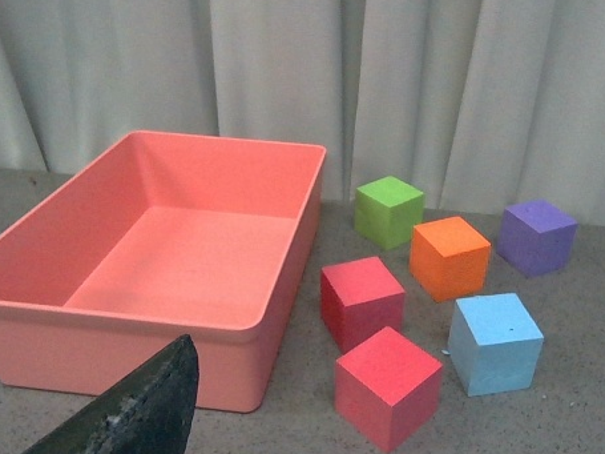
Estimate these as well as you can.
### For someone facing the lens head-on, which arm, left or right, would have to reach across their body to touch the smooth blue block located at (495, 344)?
Right.

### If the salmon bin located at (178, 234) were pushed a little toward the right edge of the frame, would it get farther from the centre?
No.

